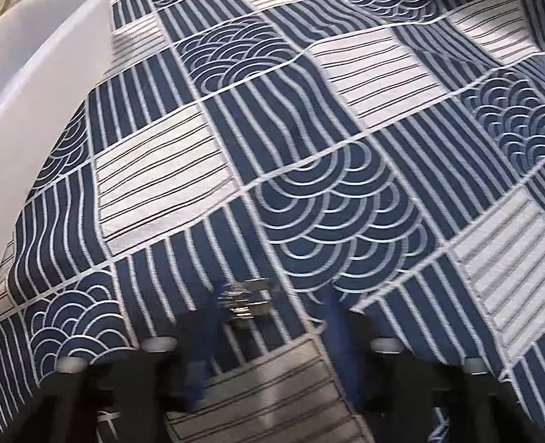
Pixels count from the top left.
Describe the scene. A navy and white cloth with patches of stripes and scalloped arcs covers the surface. A small, blurry, shiny object lies on it near the dark gripper tips at the bottom. Part of a smooth white object is visible at the upper left.
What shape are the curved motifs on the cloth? Overlapping scallop-like arcs
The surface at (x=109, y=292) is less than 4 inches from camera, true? no
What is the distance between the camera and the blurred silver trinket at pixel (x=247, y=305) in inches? 4.9 inches
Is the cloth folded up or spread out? The cloth is spread out, with some ripples near the top.
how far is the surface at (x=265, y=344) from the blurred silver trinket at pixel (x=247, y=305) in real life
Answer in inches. 0.7 inches
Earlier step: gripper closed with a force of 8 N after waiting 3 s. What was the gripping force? 8 N
